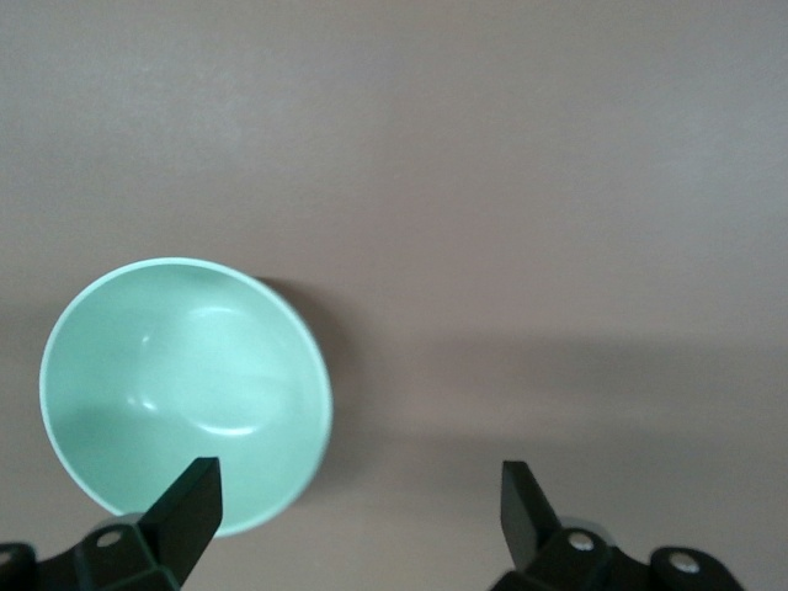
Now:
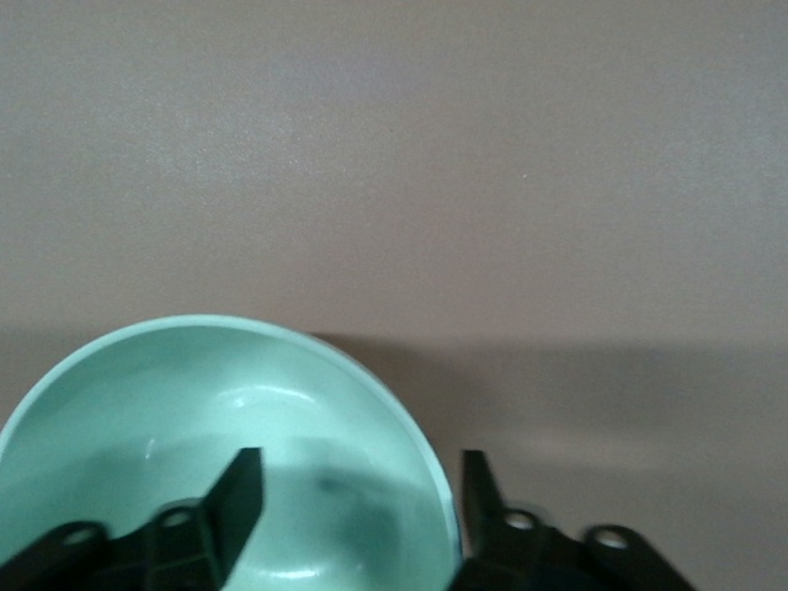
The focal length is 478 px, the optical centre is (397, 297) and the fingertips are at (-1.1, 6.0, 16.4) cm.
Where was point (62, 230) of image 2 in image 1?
[80, 200]
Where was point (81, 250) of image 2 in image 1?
[94, 214]
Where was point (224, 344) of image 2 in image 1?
[196, 276]
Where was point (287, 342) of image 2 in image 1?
[241, 282]
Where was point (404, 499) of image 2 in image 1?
[306, 394]
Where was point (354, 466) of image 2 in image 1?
[280, 366]
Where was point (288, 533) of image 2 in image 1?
[230, 406]
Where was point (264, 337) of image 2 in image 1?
[225, 276]
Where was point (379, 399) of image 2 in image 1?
[297, 331]
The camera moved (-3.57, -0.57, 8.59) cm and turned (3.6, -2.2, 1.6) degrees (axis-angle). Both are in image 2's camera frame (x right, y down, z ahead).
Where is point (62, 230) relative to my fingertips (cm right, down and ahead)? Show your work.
In image 1: (80, 200)
Lens distortion: small
With the camera's turn undone = (80, 200) rotated by (-3.6, 2.2, -1.6) degrees = (107, 241)
Parallax in x = 107 - 62 = 45 px
Pixels from centre = 107 - 397 = -290 px
Depth = (focal length * move right - pixels from centre * move ahead) / parallax = (478 * (-3.57) - (-290) * 8.59) / 45 = (-1706.46 - (-2491.1)) / 45 = 784.64 / 45 = 17.4 cm
Right of the camera ≈ -12.4 cm
Down from the camera ≈ -2.4 cm
Offset = (right, down, depth) - fingertips = (-12.4, -2.4, 17.4) - (-1.1, 6.0, 16.4) = (-11.3, -8.4, 1.0) cm
Is that point where the fingertips would close? no
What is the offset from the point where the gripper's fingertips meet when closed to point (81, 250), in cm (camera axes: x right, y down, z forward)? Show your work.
In image 1: (94, 214)
Lens distortion: small
With the camera's turn undone = (94, 214) rotated by (-3.6, 2.2, -1.6) degrees = (120, 254)
Parallax in x = 120 - 81 = 39 px
Pixels from centre = 120 - 397 = -277 px
Depth = (focal length * move right - pixels from centre * move ahead) / parallax = (478 * (-3.57) - (-277) * 8.59) / 39 = (-1706.46 - (-2379.43)) / 39 = 672.97 / 39 = 17.3 cm
Right of the camera = (x - centre x) * depth / focal length = (81 - 397) * 17.3 / 478 = -11.4 cm
Down from the camera = (y - centre y) * depth / focal length = (250 - 297) * 17.3 / 478 = -1.7 cm
Offset = (right, down, depth) - fingertips = (-11.4, -1.7, 17.3) - (-1.1, 6.0, 16.4) = (-10.3, -7.7, 0.9) cm
Is that point where the fingertips would close? no
